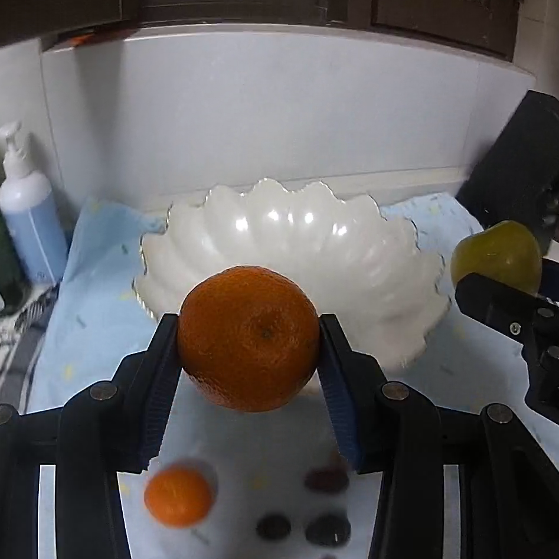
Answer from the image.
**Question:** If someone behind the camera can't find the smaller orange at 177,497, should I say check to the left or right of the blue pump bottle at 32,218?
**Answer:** right

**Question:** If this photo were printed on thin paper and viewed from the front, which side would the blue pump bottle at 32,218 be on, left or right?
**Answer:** left

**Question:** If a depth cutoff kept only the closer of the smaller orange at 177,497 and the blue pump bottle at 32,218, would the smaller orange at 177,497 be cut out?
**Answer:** no

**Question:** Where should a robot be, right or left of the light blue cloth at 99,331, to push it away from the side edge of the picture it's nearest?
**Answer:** left

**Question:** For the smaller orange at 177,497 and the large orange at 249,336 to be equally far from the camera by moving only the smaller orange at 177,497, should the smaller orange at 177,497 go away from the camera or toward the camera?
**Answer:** toward the camera

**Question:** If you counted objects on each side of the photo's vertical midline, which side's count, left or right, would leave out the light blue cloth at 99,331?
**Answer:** right

